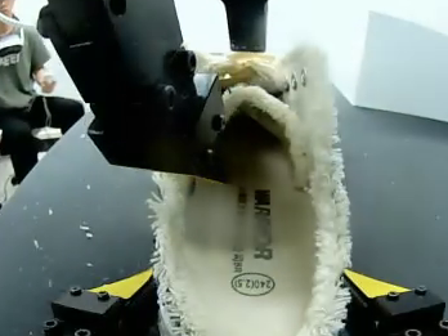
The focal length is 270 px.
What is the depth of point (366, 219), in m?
0.170
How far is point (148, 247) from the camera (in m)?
0.142
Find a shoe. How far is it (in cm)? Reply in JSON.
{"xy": [246, 241], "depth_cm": 12.1}
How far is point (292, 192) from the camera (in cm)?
13.8
